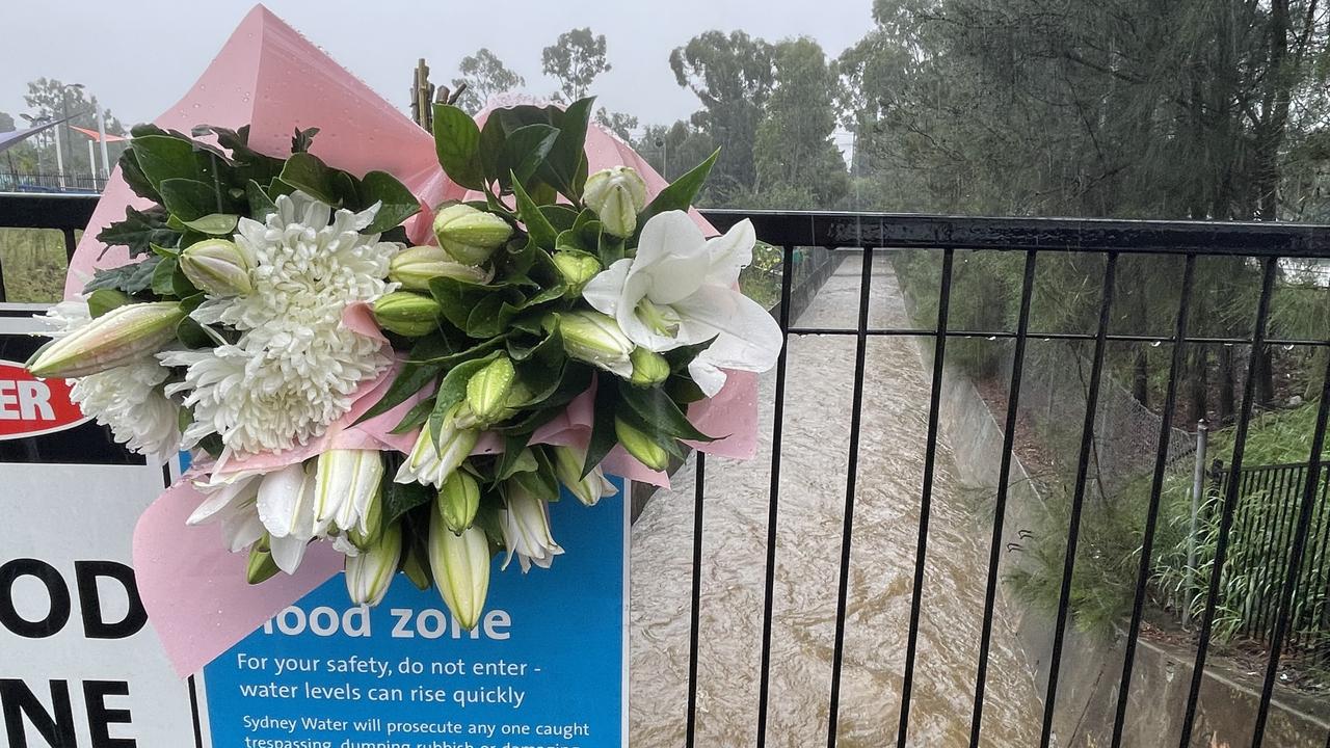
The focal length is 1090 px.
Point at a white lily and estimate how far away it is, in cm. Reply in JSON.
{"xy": [689, 298], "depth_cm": 63.1}
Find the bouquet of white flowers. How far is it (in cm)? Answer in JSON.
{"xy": [406, 344], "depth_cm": 66.2}
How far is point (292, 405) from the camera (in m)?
0.62
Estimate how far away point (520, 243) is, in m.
0.65
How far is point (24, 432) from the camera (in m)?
0.85
